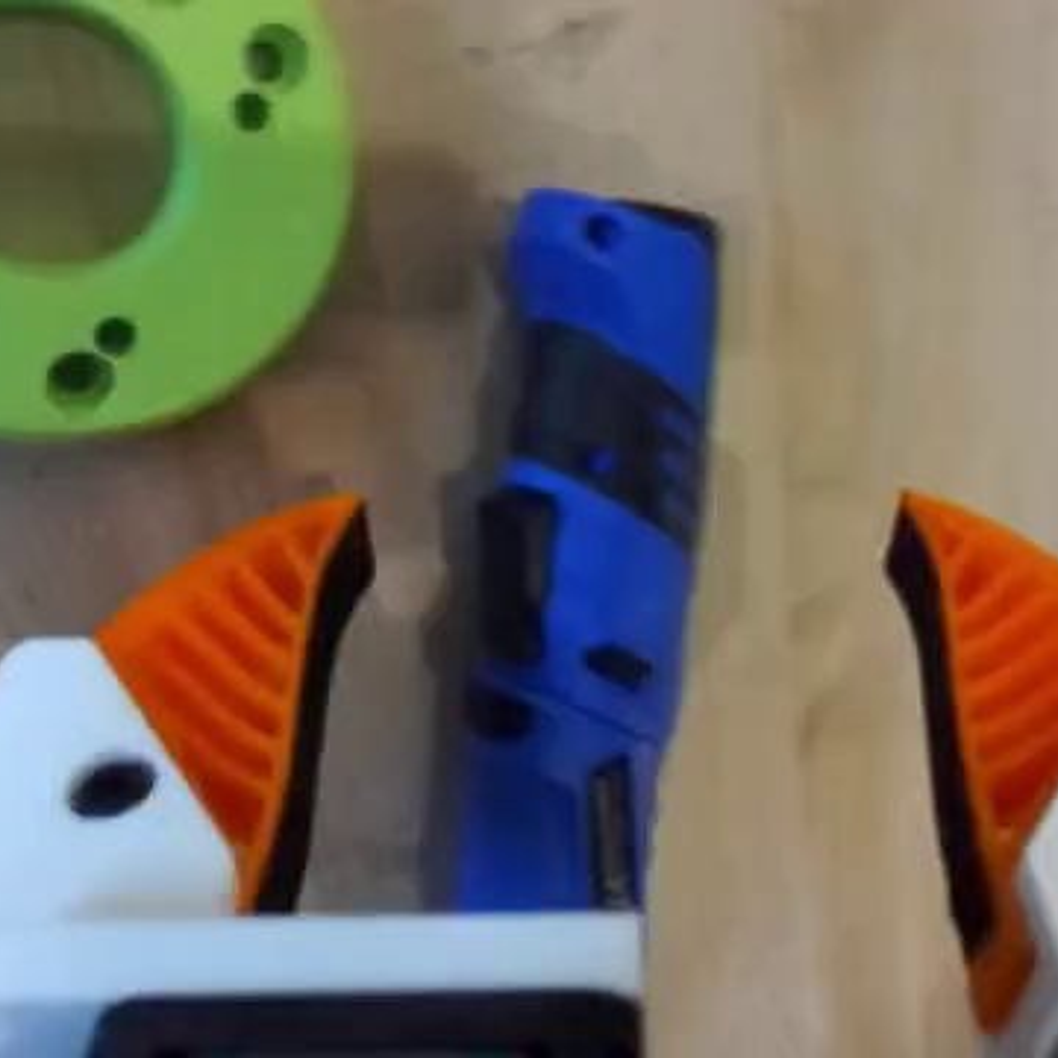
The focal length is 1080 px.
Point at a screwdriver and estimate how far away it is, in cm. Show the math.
Pixel: (586, 559)
Endpoints: (476, 546), (692, 572)
Size in the image = √((692 - 476)² + (572 - 546)²) = 218 px
Real size ≈ 4.5 cm
Depth = focal length × real size / size in the image = 1080 × 4.5 / 218 = 22.3 cm
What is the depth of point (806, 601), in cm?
30.9
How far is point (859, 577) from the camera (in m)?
0.318
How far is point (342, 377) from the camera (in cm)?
21.8
